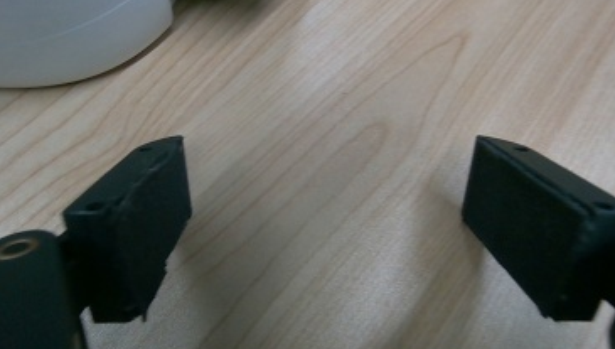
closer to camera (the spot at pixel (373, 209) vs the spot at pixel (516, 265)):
The spot at pixel (516, 265)
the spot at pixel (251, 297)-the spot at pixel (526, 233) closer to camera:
The spot at pixel (526, 233)
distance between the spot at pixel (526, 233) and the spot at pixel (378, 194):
4 centimetres
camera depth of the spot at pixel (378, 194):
11 centimetres
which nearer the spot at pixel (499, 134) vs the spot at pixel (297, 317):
The spot at pixel (297, 317)
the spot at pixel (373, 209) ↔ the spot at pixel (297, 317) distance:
4 centimetres
